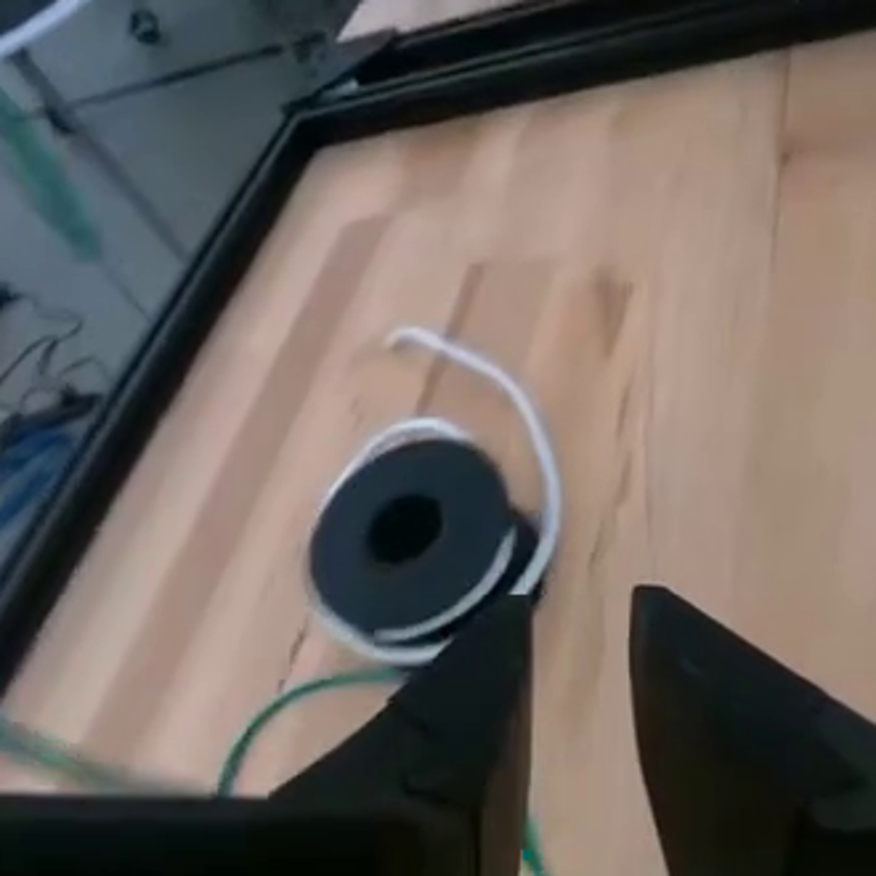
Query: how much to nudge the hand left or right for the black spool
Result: The off-center distance of the black spool from the gripper centerline is 4.1 cm left.
